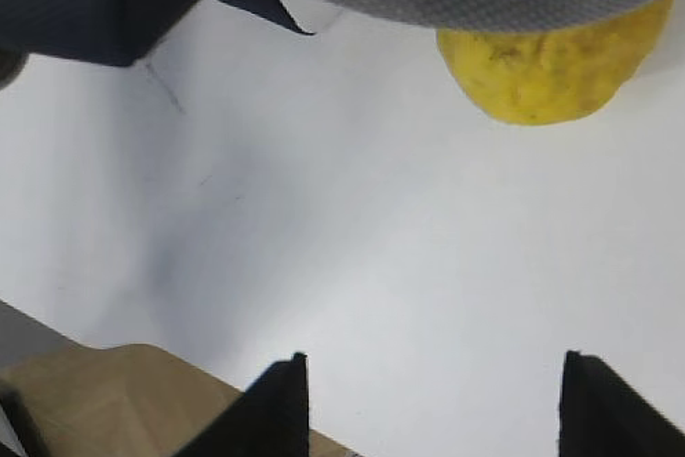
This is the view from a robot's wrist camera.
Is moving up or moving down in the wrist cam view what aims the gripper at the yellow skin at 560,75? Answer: up
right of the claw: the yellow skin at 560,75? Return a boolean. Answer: true
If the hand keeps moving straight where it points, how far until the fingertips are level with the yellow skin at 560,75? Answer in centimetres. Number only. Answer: 12.1
